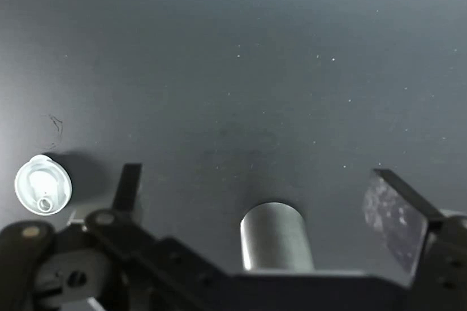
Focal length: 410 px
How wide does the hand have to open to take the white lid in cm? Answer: To grasp the white lid, the gripper must open about 8.9 cm.
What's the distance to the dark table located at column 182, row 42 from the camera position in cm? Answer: The distance between the lens and the dark table is 55.1 cm.
